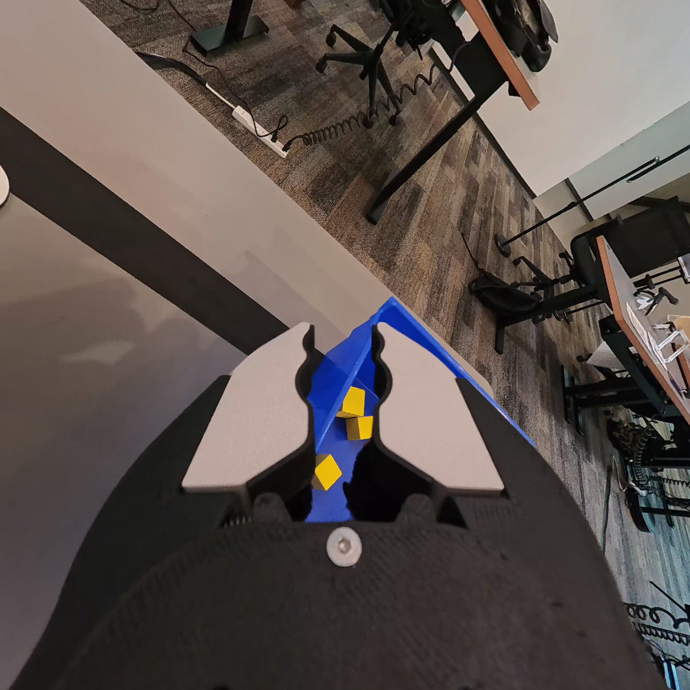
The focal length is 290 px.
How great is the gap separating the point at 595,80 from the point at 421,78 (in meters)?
1.73

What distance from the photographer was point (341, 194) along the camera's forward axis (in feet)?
5.13

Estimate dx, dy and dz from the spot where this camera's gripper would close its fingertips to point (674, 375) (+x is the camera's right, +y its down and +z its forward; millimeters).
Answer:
(2125, 202, 1722)

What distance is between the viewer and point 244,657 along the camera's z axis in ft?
0.13

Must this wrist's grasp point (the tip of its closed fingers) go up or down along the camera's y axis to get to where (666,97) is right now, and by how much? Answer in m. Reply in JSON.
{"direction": "up", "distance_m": 2.384}

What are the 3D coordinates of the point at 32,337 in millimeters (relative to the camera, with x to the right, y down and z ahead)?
(-189, -4, 175)

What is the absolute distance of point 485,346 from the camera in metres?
2.00

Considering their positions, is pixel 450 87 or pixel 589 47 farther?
pixel 450 87

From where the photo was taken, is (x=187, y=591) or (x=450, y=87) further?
(x=450, y=87)

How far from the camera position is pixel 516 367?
2169 mm

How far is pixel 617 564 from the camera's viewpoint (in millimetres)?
2201

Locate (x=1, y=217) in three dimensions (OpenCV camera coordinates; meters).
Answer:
(-0.217, -0.080, 0.183)

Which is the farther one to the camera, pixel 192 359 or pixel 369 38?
pixel 369 38

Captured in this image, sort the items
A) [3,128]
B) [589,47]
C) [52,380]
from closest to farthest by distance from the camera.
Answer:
[52,380]
[3,128]
[589,47]

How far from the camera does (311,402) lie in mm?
216

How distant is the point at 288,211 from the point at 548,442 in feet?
8.31

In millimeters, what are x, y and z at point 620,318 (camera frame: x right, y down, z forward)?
(1404, -133, 1474)

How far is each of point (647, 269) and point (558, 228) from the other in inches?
113.15

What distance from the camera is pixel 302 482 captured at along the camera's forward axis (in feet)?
0.24

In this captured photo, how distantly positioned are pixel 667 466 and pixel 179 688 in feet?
14.15

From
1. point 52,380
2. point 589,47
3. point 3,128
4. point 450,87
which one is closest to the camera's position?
point 52,380

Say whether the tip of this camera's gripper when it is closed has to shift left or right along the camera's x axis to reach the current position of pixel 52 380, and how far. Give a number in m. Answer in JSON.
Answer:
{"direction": "left", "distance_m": 0.176}

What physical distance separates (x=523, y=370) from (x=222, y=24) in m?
2.74

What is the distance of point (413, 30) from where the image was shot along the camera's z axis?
1506 millimetres

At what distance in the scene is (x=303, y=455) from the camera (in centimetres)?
7.0

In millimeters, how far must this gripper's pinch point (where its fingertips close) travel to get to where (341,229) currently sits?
1455

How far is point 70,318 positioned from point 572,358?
12.363ft
